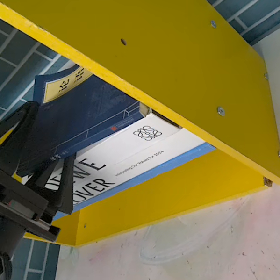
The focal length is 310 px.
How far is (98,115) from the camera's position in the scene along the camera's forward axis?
1.119 feet

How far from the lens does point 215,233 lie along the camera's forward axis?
46.0 cm

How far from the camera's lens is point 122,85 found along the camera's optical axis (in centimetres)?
25.9

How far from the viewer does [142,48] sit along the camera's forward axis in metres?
0.283

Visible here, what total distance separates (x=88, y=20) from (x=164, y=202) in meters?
0.369

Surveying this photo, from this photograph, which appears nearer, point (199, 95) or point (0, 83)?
point (199, 95)

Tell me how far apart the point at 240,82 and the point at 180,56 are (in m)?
0.120

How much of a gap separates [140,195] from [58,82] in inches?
10.31

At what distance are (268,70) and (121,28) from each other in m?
0.305

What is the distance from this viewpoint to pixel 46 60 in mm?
647

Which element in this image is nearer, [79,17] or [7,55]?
[79,17]

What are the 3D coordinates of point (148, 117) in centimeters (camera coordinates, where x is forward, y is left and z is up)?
(29.2, -1.0, 1.9)

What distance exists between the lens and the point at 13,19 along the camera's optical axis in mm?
213

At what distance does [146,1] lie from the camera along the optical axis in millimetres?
311

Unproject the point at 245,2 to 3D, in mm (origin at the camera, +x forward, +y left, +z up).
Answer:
(495, -176, 212)

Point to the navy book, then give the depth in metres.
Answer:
(80, 121), 0.363 metres

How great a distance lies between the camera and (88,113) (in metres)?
0.358
